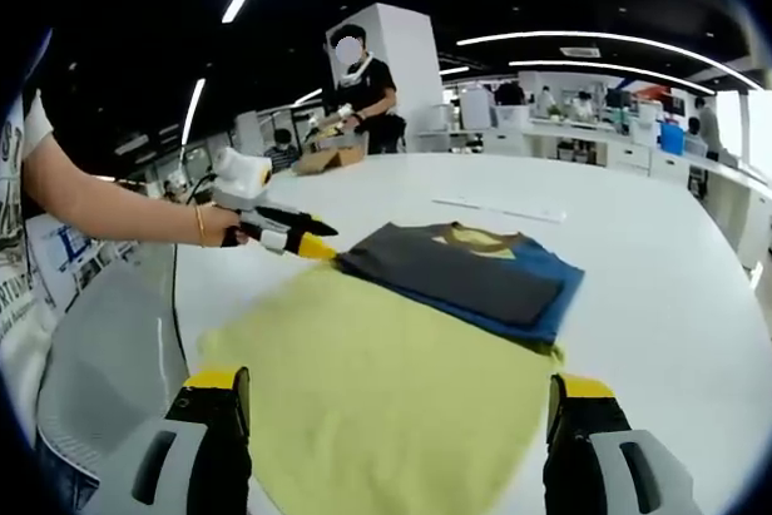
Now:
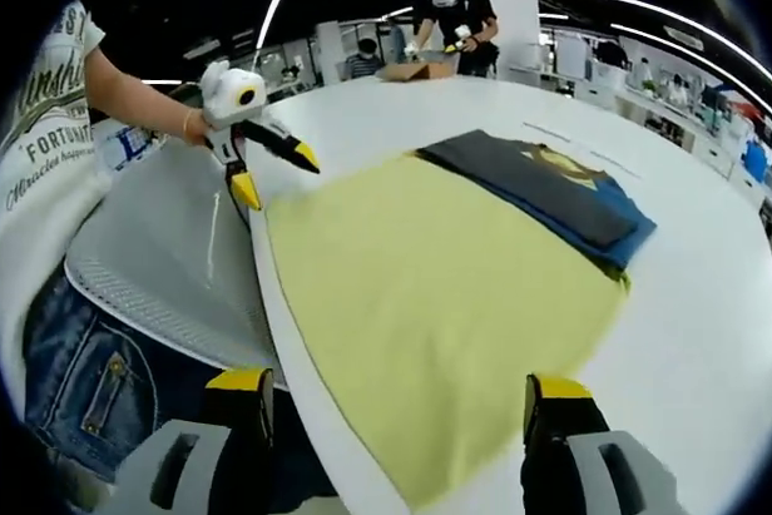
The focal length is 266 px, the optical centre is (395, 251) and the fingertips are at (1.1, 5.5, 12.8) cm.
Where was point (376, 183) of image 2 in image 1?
[293, 306]
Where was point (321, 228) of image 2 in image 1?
[248, 363]
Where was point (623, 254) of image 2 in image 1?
[551, 325]
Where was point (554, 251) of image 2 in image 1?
[478, 345]
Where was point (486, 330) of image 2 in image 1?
[419, 449]
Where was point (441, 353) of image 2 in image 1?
[381, 478]
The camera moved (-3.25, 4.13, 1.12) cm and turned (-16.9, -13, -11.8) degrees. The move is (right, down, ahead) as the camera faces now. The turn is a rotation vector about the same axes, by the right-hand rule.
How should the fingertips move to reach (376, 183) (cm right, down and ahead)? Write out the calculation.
Match in image 1: (293, 306)
Lens distortion: too large to triangulate
Estimated depth: about 34.4 cm
Right of the camera: about -2.5 cm
Down from the camera: about -9.0 cm
Offset = (right, down, depth) - fingertips = (-2.5, -9.0, 34.4) - (1.1, 5.5, 12.8) = (-3.6, -14.5, 21.6) cm
Would closing now pinch that exact spot? no
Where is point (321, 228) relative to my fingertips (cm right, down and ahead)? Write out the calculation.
Match in image 1: (248, 363)
Lens distortion: too large to triangulate
Estimated depth: about 28.4 cm
Right of the camera: about -8.1 cm
Down from the camera: about -2.5 cm
Offset = (right, down, depth) - fingertips = (-8.1, -2.5, 28.4) - (1.1, 5.5, 12.8) = (-9.2, -8.0, 15.6) cm
Would closing now pinch that exact spot? no
